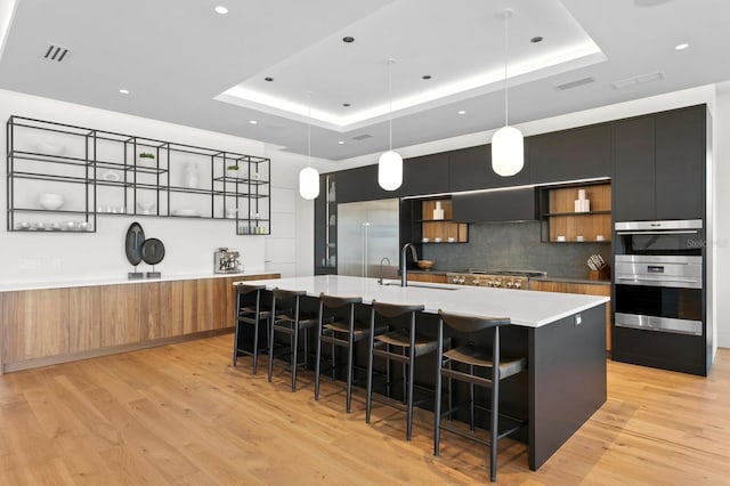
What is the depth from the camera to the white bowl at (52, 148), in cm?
469.5
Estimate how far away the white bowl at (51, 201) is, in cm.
468.8
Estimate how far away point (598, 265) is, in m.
4.93
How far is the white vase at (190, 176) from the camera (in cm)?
589.5
